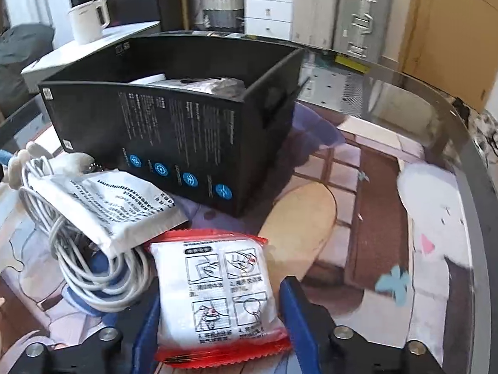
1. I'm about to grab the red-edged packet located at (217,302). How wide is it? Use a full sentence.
The red-edged packet located at (217,302) has a width of 1.8 inches.
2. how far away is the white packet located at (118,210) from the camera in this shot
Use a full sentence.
The white packet located at (118,210) is at a depth of 4.8 inches.
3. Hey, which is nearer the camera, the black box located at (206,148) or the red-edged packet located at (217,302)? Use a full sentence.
Checking the black box located at (206,148) against the red-edged packet located at (217,302), the one with less depth is the red-edged packet.
